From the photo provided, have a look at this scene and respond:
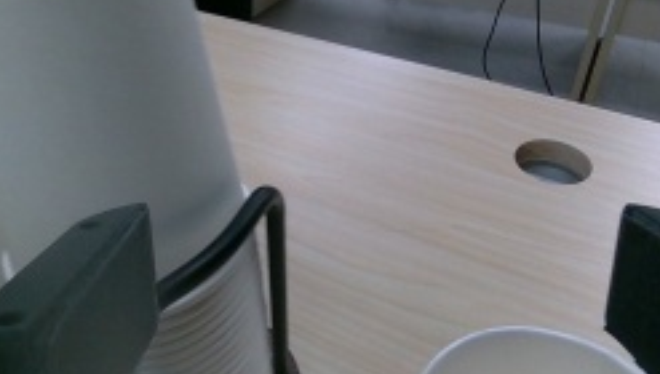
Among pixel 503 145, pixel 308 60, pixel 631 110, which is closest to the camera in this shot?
pixel 503 145

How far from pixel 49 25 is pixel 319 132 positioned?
12.04 inches

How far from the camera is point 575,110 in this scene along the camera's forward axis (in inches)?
16.96

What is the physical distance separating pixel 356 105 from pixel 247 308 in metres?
0.28

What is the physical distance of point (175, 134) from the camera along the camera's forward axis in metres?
0.14

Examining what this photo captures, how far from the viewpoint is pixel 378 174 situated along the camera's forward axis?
14.72 inches

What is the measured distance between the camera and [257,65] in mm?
494

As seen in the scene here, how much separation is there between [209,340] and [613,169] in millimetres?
305

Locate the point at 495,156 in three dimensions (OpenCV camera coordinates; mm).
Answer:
(110, -20, 387)

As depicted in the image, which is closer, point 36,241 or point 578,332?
point 36,241

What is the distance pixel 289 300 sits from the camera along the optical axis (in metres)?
0.29

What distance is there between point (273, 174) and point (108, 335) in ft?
0.99

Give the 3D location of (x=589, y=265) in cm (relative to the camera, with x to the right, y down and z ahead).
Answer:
(13.9, 4.3, 31.1)

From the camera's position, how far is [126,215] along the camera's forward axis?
0.09m

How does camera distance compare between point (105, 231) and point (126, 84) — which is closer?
point (105, 231)

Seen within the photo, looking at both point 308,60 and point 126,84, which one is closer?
point 126,84

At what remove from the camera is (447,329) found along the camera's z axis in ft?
0.92

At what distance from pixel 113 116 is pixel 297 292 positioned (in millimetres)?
190

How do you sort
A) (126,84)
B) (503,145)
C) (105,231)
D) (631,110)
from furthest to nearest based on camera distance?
(631,110) → (503,145) → (126,84) → (105,231)

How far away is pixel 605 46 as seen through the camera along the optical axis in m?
1.49

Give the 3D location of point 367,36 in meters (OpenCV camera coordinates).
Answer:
(0.119, -0.481, 1.863)

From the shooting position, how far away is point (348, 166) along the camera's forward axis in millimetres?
381

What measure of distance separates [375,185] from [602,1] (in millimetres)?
1316
